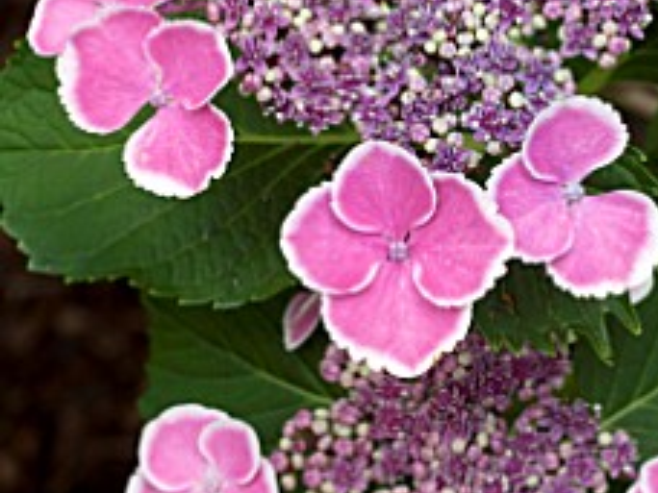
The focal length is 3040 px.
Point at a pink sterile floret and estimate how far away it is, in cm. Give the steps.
Position in the image: (396, 255)
Edge pixels: (350, 154), (437, 356)
Apparent span = sqrt((437 - 350)^2 + (356 - 154)^2) = 220 px
Physical span: about 3.8 cm
Distance = focal length * physical span / apparent span = 3040 * 3.8 / 220 = 52.5 cm
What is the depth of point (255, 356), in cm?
63.1
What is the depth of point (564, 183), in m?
0.528
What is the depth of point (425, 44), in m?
0.531
